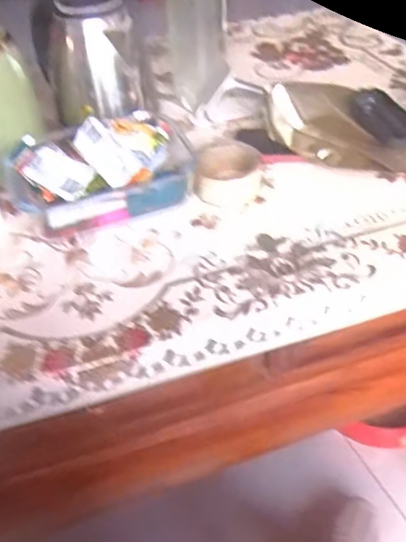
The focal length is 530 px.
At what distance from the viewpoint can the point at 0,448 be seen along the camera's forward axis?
21.66 inches

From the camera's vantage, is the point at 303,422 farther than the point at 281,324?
Yes

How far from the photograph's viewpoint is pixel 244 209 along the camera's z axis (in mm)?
662

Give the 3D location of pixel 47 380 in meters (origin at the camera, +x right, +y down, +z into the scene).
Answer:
(-0.142, 0.100, 0.487)

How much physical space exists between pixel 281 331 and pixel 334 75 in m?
0.575

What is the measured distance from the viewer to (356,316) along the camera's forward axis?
57.2cm

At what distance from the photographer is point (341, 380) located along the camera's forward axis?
0.705 m

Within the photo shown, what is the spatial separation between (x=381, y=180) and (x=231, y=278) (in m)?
0.259

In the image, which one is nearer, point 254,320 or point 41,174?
point 254,320

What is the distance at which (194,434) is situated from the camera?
669 mm

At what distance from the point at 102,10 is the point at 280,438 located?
23.98 inches

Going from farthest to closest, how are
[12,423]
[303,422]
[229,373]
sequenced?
[303,422] > [229,373] > [12,423]

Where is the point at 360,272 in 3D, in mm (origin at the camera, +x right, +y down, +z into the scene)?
(168, 1, 566)

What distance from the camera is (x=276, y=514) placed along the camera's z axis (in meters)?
0.851

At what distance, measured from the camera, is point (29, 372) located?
489 millimetres

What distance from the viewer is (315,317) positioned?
1.815 feet

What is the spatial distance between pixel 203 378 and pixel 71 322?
0.593 feet

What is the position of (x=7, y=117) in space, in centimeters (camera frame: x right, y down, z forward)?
(-25.4, -20.0, 69.3)

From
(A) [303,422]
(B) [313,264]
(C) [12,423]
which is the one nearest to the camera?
(C) [12,423]

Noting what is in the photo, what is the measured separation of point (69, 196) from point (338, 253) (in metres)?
0.307

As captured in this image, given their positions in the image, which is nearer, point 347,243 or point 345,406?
point 347,243

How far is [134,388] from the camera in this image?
52.8 centimetres

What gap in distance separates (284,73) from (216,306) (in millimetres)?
581
